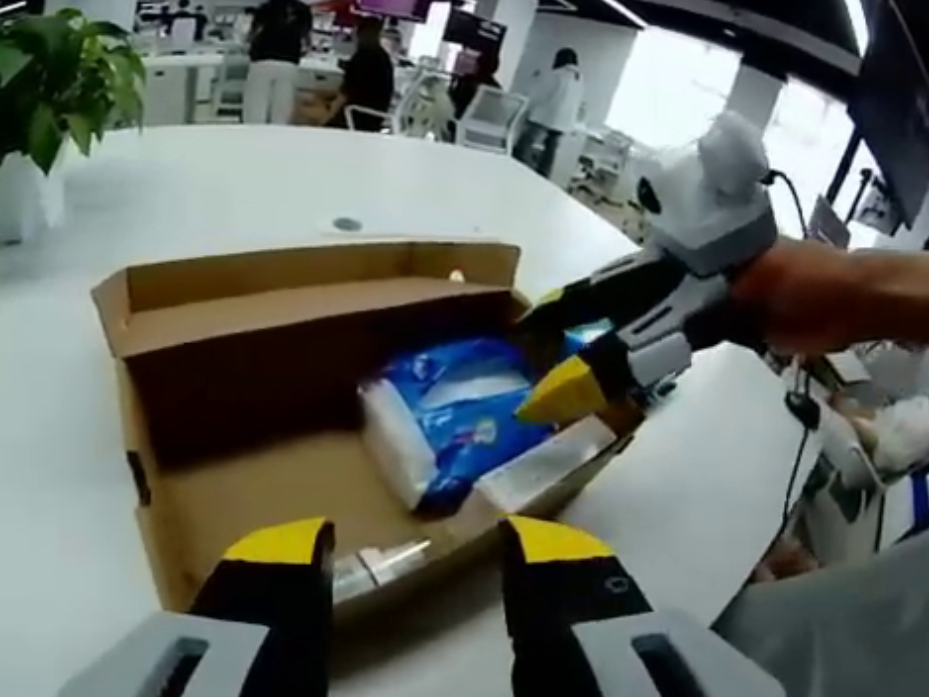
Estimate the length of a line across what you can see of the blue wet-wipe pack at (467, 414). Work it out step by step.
True span: about 12.4 cm
Endpoints: (378, 459), (533, 382)
Span in the image = sqrt((533 - 378)^2 + (459 - 382)^2) = 173 px
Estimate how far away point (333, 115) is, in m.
2.38
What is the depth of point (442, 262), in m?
0.42
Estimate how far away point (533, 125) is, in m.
3.49
